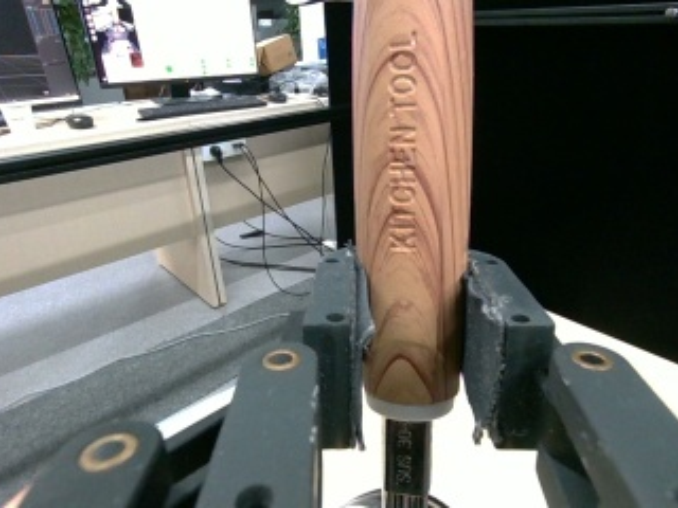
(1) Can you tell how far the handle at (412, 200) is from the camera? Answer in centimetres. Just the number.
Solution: 9.2
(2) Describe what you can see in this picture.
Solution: A dark gripper holds a kitchen tool upright by its wood-patterned handle over a white surface, with an office desk, monitors and cables in the background.
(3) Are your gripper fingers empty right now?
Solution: No, they are not.
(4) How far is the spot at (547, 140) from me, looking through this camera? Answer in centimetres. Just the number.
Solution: 109.3
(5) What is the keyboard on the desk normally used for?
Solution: It is used for typing text and commands into a computer.
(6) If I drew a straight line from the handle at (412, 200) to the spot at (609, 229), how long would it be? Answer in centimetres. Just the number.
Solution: 112.3
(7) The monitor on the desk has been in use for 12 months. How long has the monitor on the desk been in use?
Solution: It has been in use for 12 months.
